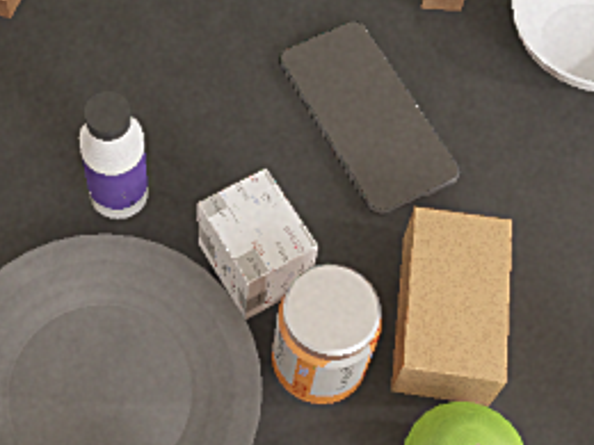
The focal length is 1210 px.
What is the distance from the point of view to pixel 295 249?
0.79 m

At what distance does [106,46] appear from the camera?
36.50 inches

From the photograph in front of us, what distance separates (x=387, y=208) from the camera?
87.7 centimetres

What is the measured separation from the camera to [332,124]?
902 mm

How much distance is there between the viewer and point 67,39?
3.043ft

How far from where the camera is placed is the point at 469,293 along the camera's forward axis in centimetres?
80.5

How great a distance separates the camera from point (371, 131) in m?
0.90

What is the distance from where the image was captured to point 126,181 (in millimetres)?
818

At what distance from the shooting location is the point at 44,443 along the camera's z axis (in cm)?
79.5
